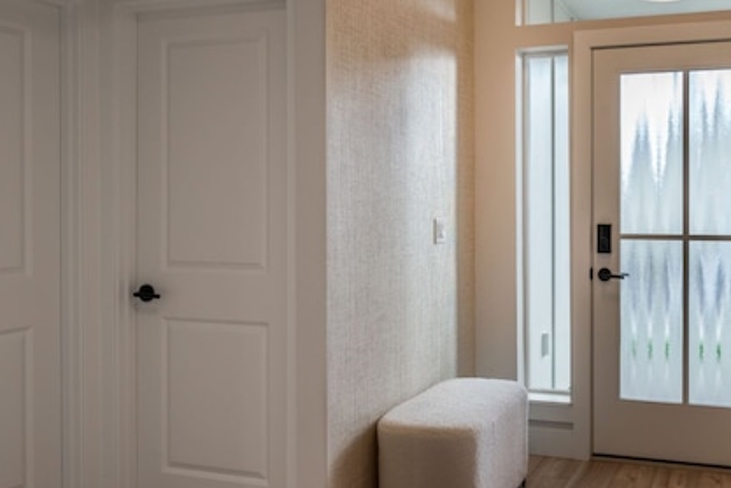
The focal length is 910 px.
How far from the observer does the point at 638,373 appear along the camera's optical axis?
4.17 meters

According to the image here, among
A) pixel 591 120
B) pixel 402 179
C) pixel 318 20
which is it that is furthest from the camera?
pixel 591 120

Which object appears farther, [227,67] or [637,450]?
[637,450]

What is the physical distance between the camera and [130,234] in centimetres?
342

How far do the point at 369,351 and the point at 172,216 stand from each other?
0.88 metres

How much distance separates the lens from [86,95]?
3292 mm

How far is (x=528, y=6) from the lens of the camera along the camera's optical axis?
14.4ft

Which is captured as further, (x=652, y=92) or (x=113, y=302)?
(x=652, y=92)

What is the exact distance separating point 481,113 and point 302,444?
6.83ft

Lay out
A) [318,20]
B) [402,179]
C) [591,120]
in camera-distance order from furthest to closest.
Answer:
1. [591,120]
2. [402,179]
3. [318,20]

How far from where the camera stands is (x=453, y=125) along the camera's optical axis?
413cm

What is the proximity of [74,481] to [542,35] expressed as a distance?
280 cm

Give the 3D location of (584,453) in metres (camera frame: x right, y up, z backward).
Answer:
(1.01, -0.97, -4.26)

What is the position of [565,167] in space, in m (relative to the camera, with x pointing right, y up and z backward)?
(0.97, 0.37, -4.40)

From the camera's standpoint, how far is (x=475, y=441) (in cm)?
313

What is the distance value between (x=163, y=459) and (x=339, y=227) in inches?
45.3

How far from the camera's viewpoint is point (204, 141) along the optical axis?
3325 millimetres

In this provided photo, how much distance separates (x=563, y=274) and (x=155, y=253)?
204 centimetres

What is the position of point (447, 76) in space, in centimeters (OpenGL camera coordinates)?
(37, 75, -406)

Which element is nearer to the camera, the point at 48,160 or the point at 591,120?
the point at 48,160

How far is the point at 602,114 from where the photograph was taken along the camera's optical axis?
4.18 meters

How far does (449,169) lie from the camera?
13.5ft

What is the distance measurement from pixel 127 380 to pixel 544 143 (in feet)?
7.43
